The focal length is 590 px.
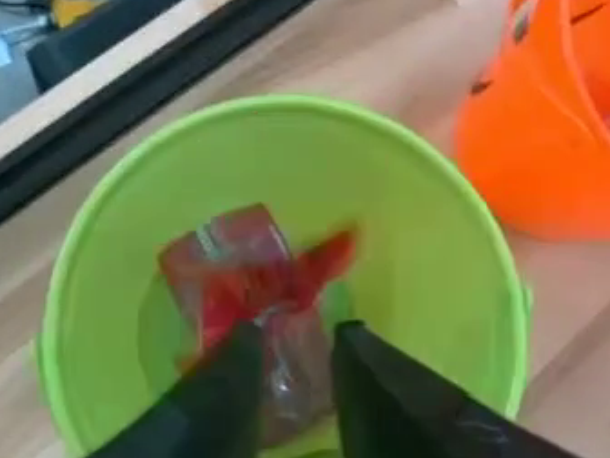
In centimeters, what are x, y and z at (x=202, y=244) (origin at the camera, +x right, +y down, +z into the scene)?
(-3.9, 0.6, 22.0)

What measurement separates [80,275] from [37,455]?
0.134m

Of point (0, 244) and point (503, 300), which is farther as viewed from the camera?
point (0, 244)

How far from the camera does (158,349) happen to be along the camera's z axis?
0.224m

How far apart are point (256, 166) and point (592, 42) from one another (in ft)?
0.758

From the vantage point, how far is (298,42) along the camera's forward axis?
0.322m

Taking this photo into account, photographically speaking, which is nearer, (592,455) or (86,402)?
(86,402)

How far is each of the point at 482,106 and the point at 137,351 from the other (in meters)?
0.196

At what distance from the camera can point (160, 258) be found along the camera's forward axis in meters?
0.215

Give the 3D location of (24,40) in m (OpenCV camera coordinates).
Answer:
(-0.577, -0.387, 1.160)

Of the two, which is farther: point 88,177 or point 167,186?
point 88,177

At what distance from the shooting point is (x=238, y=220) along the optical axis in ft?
0.732

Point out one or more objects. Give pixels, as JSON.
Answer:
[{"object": "flat red packet", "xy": [249, 282]}]

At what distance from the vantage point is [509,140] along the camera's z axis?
272mm

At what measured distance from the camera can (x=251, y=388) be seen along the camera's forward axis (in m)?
0.081

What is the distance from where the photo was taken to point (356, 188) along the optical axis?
21.9 centimetres

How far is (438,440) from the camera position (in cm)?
6.4

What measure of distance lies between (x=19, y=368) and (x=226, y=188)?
0.466ft
